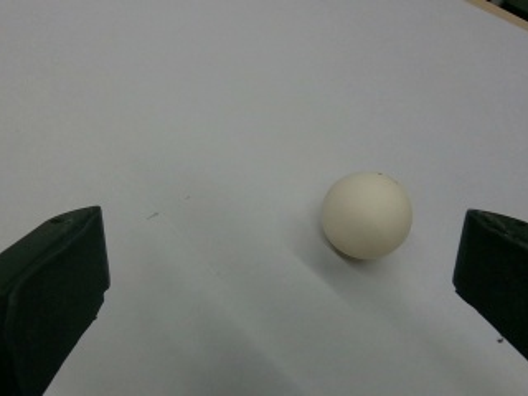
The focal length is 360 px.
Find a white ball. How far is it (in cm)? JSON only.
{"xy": [365, 210], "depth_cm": 15.1}
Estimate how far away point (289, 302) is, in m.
0.16
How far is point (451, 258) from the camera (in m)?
0.18
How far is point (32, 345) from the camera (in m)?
0.06
